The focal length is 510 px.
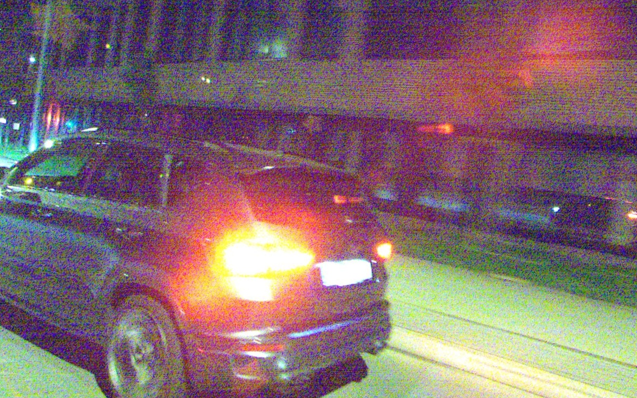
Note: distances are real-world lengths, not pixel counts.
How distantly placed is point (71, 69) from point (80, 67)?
1604 mm

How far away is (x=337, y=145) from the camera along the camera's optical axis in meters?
19.4

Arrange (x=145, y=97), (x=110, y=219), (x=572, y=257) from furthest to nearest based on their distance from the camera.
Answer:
(x=145, y=97) > (x=572, y=257) > (x=110, y=219)

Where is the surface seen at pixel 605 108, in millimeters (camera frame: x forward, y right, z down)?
(10168, 6035, -1828)

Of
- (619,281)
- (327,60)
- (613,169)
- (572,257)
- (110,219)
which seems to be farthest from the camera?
(327,60)

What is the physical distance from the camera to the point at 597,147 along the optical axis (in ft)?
39.0

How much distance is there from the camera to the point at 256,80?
57.0 ft

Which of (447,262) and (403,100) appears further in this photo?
(403,100)

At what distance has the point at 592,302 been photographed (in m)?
6.78

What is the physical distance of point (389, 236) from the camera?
3.05 m

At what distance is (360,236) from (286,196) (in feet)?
1.51

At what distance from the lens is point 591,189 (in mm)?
13371

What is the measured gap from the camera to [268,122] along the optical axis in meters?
20.1

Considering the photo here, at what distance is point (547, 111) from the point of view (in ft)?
35.9

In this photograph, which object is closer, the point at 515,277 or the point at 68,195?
the point at 68,195

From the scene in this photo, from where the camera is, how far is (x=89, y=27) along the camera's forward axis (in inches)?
1107

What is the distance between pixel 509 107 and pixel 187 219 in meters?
7.94

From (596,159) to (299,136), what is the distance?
36.7 ft

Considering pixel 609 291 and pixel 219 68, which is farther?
pixel 219 68

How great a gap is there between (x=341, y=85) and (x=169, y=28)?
10.2 meters

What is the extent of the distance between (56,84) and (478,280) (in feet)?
99.9

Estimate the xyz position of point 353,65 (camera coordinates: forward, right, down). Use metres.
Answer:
(14.56, 1.02, -3.66)

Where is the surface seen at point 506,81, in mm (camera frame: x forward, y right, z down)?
(9437, 3602, -2168)
